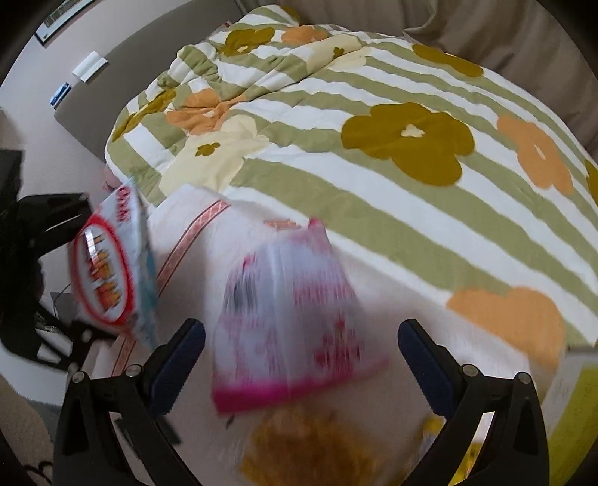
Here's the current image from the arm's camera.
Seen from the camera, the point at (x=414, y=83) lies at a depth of 17.3 inches.
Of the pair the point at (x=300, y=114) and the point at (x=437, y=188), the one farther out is the point at (x=300, y=114).
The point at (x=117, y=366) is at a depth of 6.7 inches.
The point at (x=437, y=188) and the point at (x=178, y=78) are 34.2 inches apart.
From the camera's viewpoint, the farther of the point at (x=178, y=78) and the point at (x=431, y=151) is the point at (x=178, y=78).
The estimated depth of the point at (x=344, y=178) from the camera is 14.6 inches.
